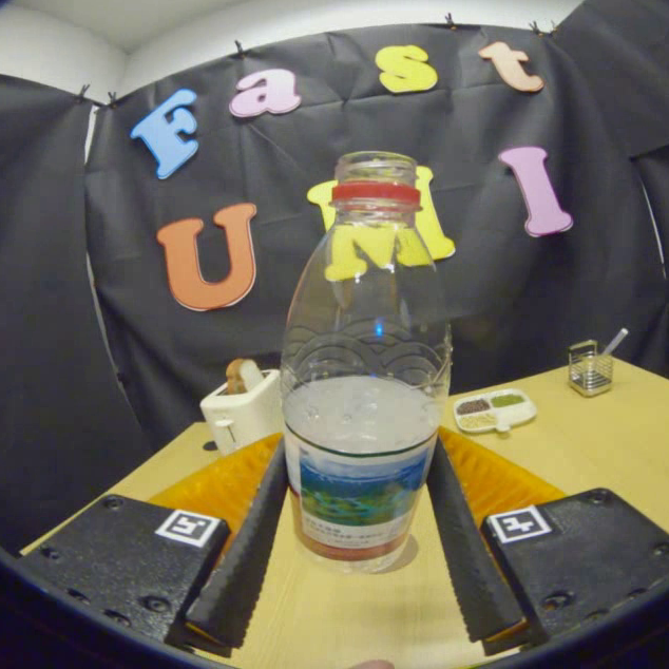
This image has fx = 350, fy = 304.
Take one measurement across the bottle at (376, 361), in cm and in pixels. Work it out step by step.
True span ≈ 5.4 cm
Edges: (282, 361), (450, 361)
Span in the image = 450 − 282 = 168 px
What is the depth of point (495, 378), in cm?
82.7
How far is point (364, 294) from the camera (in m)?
0.099
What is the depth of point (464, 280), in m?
0.821
